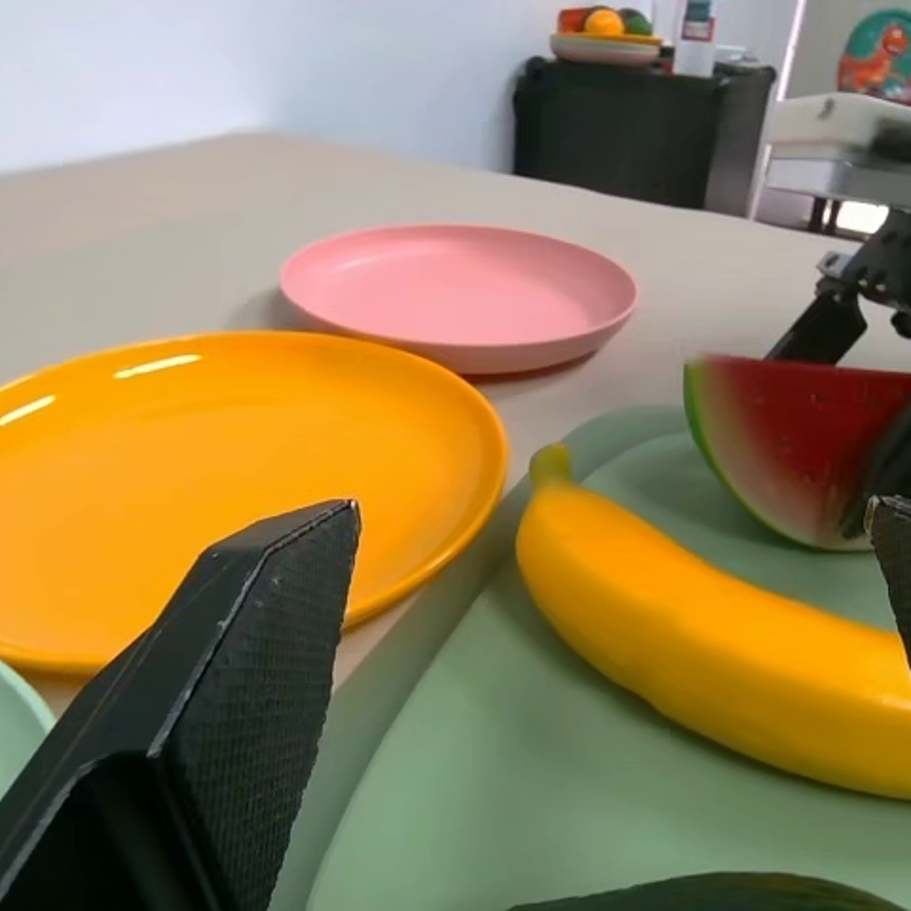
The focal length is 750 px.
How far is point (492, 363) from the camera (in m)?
0.349
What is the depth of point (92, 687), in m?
0.062
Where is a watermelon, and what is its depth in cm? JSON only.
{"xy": [786, 431], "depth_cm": 23.6}
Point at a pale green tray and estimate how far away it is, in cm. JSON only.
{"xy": [520, 782], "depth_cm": 17.3}
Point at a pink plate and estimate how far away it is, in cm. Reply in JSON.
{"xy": [475, 298], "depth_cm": 44.5}
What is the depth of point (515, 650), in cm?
20.8
